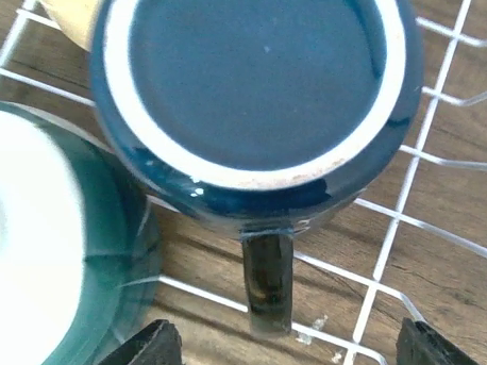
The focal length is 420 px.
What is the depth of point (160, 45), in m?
0.097
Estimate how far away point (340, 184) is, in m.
0.096
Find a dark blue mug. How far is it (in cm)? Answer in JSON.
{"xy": [255, 65], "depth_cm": 9.9}
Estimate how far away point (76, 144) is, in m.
0.138
